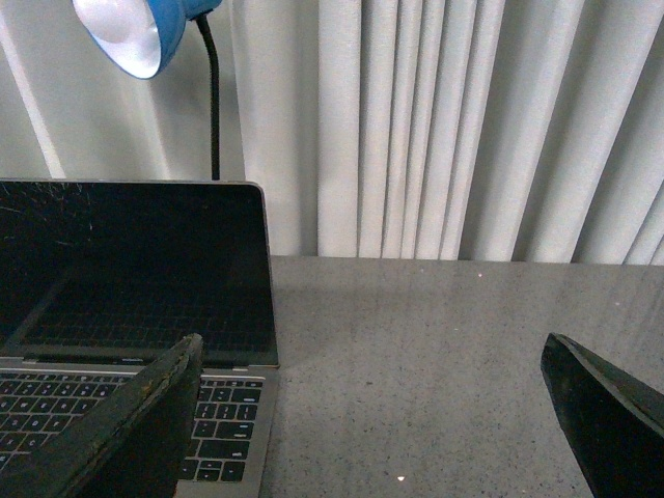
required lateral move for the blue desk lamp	left
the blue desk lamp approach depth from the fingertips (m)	0.325
